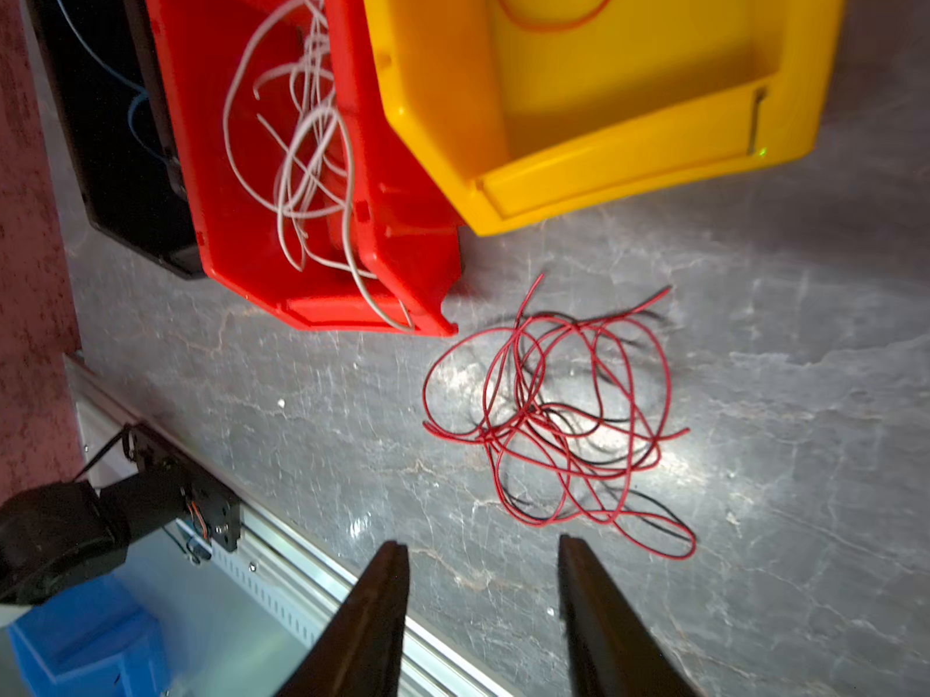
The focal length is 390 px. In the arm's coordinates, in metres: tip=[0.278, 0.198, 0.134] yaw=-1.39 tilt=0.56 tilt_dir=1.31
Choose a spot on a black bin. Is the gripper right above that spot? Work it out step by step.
Black bin: at (106, 149)
Going straight down, the gripper lands at: (600, 395)
Error right in the picture ≈ -0.315 m
Error up in the picture ≈ 0.124 m
Picture right, in the arm's axes = (cos(yaw), sin(yaw)) = (cos(-1.39), sin(-1.39)) = (0.180, -0.984)
Picture up, in the arm's axes = (-sin(yaw), cos(yaw)) = (0.984, 0.180)
Move = error right × picture right + error up × picture up = -0.315 × (0.180, -0.984) + 0.124 × (0.984, 0.180) = (0.065, 0.332) m
New position = tip + move = (0.278, 0.198) + (0.065, 0.332) = (0.343, 0.530) m
Distance to move = √(0.065² + 0.332²) = 0.338 m
Lined up (within 0.02 m)? 0.338 ≥ 0.02, so no
